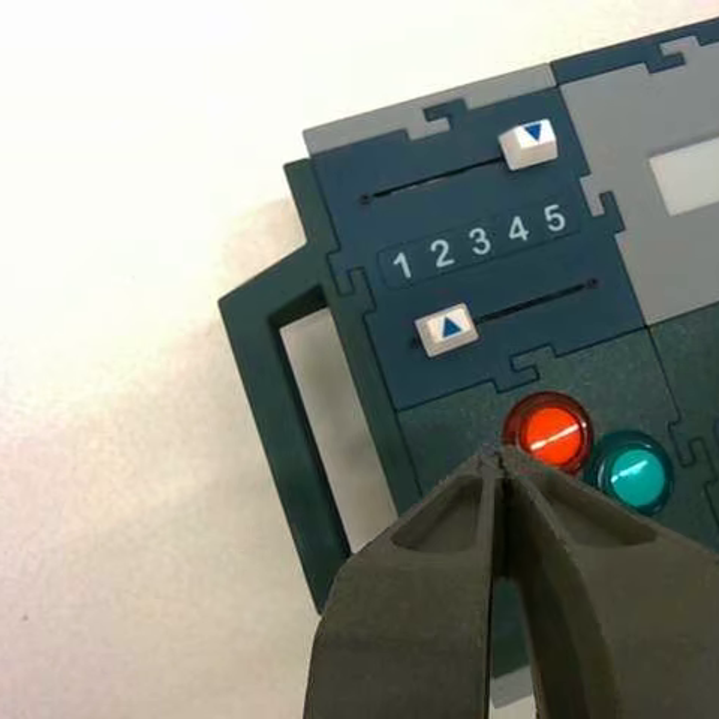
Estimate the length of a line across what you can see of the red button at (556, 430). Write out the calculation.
Real span: about 3.1 cm
Opposite edges: (512, 408), (591, 447)
Span in the image = sqrt((591 - 512)^2 + (447 - 408)^2) = 88 px
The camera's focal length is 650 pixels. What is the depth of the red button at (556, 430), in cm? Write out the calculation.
Depth = focal length * real span / span in the image = 650 * 3.1 / 88 = 22.9 cm
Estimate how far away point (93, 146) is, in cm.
31.5
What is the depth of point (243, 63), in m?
0.326
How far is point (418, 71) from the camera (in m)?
0.334
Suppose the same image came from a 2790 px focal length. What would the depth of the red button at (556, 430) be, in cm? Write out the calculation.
Depth = focal length * real span / span in the image = 2790 * 3.1 / 88 = 98.3 cm
